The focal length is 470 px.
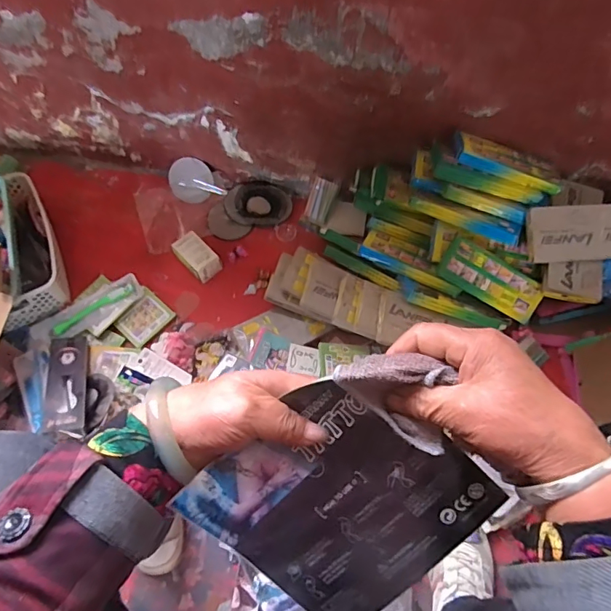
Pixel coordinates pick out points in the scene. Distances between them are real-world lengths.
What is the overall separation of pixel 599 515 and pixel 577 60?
2.103ft

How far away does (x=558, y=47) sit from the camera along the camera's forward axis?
2.079 ft

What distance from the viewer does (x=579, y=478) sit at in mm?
244

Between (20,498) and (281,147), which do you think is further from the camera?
(281,147)

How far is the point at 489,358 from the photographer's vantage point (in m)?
0.270

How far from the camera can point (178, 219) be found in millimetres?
977

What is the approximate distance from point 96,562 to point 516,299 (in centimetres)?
72.2

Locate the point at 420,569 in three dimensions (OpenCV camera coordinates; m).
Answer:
(0.081, 0.186, 0.335)

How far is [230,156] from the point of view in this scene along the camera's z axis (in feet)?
3.089

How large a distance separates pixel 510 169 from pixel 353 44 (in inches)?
12.28

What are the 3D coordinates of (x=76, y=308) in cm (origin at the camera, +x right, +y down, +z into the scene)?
(-41.8, 0.6, 86.8)

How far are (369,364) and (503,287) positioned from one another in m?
0.583

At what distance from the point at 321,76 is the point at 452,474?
0.640 metres

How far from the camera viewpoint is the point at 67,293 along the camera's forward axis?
0.877 m

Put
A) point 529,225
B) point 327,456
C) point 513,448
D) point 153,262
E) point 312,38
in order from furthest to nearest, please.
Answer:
1. point 153,262
2. point 529,225
3. point 312,38
4. point 327,456
5. point 513,448

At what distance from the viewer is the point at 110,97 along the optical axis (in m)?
0.846

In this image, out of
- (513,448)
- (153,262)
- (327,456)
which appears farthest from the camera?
(153,262)

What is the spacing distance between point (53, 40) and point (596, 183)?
939 millimetres

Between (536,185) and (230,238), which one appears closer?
(536,185)

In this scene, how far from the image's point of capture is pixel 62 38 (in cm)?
75.1

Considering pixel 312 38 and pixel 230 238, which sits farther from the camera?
pixel 230 238

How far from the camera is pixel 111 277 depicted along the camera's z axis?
93.5cm

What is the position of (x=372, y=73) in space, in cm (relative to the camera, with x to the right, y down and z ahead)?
(10.1, -35.2, 72.2)
